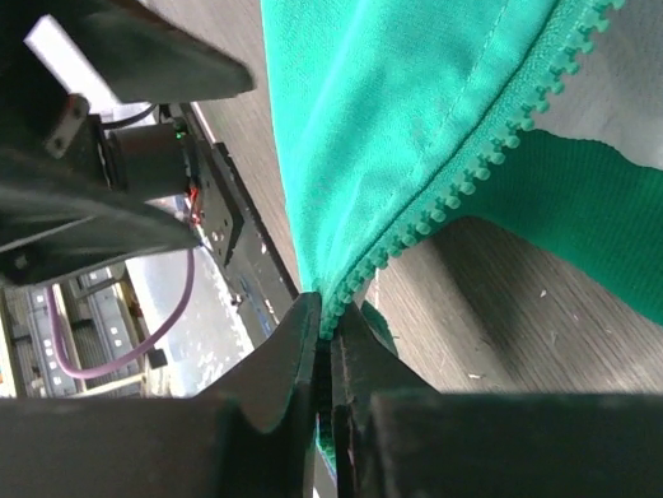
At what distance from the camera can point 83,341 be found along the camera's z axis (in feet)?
12.29

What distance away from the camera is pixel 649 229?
0.470 ft

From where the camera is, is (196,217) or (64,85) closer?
(64,85)

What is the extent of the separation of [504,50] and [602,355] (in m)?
0.11

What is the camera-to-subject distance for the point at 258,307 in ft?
1.41

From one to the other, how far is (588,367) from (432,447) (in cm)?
16.3

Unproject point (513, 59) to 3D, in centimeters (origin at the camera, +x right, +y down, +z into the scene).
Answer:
(3.4, -3.5, 10.0)

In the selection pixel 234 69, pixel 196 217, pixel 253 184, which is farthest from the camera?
pixel 196 217

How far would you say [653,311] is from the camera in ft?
0.48

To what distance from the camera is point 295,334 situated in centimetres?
10.9

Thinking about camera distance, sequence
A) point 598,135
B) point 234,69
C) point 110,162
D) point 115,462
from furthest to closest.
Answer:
point 110,162 → point 234,69 → point 598,135 → point 115,462

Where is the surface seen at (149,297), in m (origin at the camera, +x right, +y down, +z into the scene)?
(-0.282, 0.075, 0.857)

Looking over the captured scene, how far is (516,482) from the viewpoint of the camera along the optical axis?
0.03 m

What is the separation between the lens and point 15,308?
12.291ft

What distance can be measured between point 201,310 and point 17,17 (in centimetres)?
39.7

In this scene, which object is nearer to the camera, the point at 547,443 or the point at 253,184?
the point at 547,443

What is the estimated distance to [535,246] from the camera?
182 millimetres

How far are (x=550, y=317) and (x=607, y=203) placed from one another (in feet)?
0.16

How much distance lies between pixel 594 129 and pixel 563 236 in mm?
33

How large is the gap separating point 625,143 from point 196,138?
362mm

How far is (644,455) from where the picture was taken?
0.03 metres

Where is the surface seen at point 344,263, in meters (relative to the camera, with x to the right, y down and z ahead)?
(0.003, 0.003, 0.116)

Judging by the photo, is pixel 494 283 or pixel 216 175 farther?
pixel 216 175
